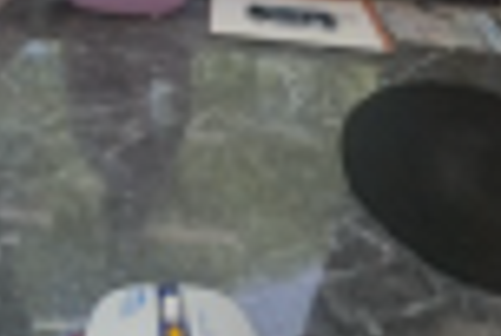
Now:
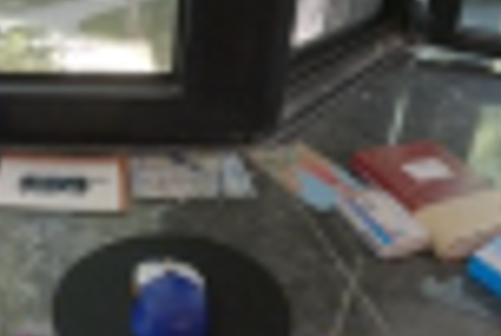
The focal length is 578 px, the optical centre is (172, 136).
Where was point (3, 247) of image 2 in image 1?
[247, 81]
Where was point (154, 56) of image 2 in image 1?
out of view
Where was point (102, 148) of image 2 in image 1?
out of view
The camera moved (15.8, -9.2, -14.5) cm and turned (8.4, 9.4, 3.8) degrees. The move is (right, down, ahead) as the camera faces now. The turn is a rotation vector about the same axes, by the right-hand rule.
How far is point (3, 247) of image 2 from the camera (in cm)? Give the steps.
In image 1: (247, 81)
Lens distortion: too large to triangulate
Estimated depth ≈ 57.0 cm
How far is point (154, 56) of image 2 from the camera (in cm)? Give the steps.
In image 1: out of view, so can't triangulate
Estimated depth ≈ 77.3 cm
